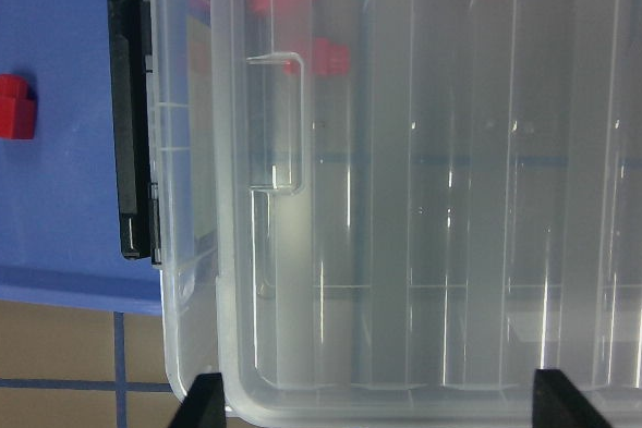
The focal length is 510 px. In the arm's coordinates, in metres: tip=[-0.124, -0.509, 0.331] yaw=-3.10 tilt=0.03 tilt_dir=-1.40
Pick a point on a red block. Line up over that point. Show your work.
Red block: pixel (10, 111)
Spot straight below the gripper: (353, 231)
Gap right in the picture ≈ -0.303 m
Gap up in the picture ≈ 0.118 m
Picture right, in the arm's axes = (cos(yaw), sin(yaw)) = (cos(-3.10), sin(-3.10)) = (-0.999, -0.042)
Picture up, in the arm's axes = (-sin(yaw), cos(yaw)) = (0.042, -0.999)
Move = gap right * picture right + gap up * picture up = -0.303 * (-0.999, -0.042) + 0.118 * (0.042, -0.999) = (0.308, -0.105) m
Goal = tip + move = (-0.124, -0.509) + (0.308, -0.105) = (0.184, -0.614) m
Length of the move = sqrt(0.308^2 + (-0.105)^2) = 0.325 m
Already lined up (within 0.02 m)? 0.325 >= 0.02, so no
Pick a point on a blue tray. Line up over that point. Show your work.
Blue tray: pixel (51, 211)
Spot straight below the gripper: (353, 231)
Gap right in the picture ≈ -0.292 m
Gap up in the picture ≈ 0.024 m
Picture right, in the arm's axes = (cos(yaw), sin(yaw)) = (cos(-3.10), sin(-3.10)) = (-0.999, -0.042)
Picture up, in the arm's axes = (-sin(yaw), cos(yaw)) = (0.042, -0.999)
Move = gap right * picture right + gap up * picture up = -0.292 * (-0.999, -0.042) + 0.024 * (0.042, -0.999) = (0.293, -0.012) m
Goal = tip + move = (-0.124, -0.509) + (0.293, -0.012) = (0.169, -0.521) m
Length of the move = sqrt(0.293^2 + (-0.012)^2) = 0.293 m
Already lined up (within 0.02 m)? 0.293 >= 0.02, so no
